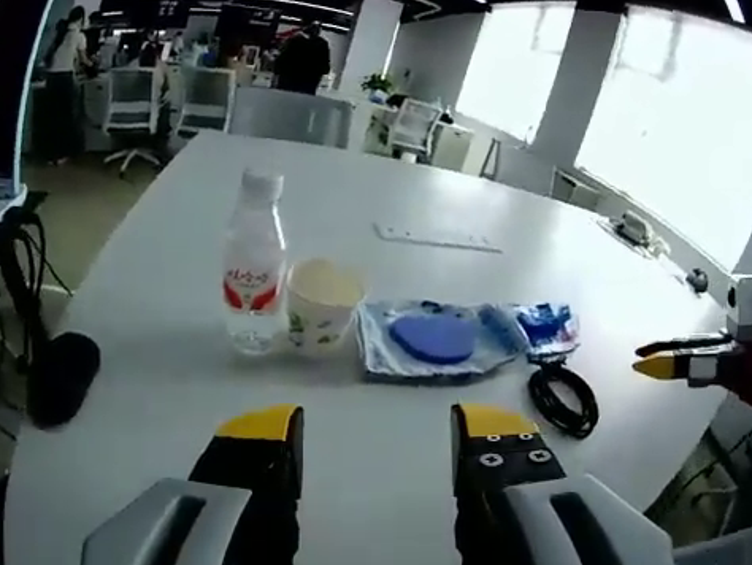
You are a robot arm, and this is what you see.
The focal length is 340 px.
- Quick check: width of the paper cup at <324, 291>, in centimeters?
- It measures about 6.1 cm.
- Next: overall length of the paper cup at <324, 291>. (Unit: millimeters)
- 89 mm or so.
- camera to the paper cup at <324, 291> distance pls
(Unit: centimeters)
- Somewhere near 30.5 cm.
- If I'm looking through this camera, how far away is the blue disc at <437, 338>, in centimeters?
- It's 37.9 cm away.
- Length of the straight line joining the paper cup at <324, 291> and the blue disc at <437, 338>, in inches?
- Estimated: 6.0 in.
